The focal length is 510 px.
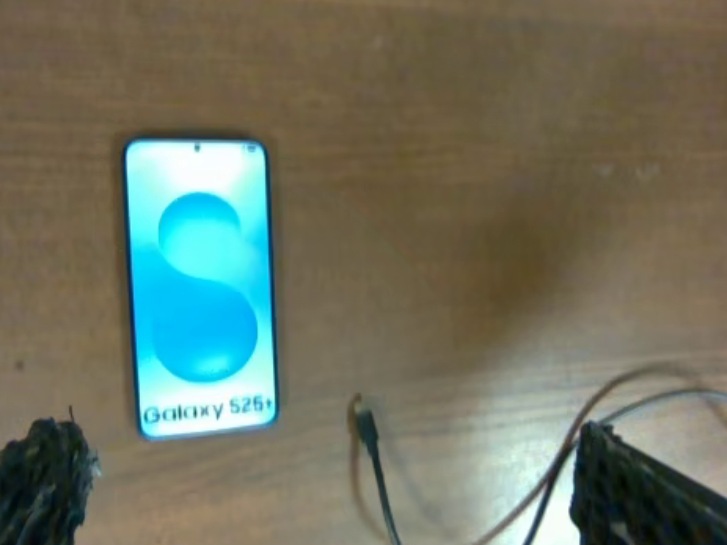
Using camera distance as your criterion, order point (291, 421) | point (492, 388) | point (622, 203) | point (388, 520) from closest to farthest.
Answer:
1. point (291, 421)
2. point (388, 520)
3. point (492, 388)
4. point (622, 203)

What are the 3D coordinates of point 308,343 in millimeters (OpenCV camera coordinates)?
(-33, 42, 299)

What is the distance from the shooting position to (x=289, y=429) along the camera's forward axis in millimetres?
297

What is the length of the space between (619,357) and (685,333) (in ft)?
0.210

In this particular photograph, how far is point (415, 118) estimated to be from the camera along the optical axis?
0.318 m

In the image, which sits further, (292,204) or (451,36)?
(451,36)

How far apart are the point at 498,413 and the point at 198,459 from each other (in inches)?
7.56

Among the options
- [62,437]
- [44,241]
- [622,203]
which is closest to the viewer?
[62,437]

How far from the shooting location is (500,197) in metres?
0.338

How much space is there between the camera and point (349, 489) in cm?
31.0

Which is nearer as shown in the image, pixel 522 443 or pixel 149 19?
pixel 149 19

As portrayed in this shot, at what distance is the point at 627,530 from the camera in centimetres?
7.6

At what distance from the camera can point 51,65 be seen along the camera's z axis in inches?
9.94

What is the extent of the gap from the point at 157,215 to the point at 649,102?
1.141 ft

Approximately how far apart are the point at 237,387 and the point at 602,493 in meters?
0.227

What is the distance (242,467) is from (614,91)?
0.353 metres

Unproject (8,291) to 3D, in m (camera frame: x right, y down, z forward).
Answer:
(-0.180, 0.010, 0.249)

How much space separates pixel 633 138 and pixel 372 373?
252mm

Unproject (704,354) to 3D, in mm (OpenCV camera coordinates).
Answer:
(261, 63, 400)

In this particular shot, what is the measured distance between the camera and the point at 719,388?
406 millimetres

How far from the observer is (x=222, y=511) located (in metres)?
0.285

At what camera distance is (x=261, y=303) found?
0.921 ft

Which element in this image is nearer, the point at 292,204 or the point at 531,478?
the point at 292,204
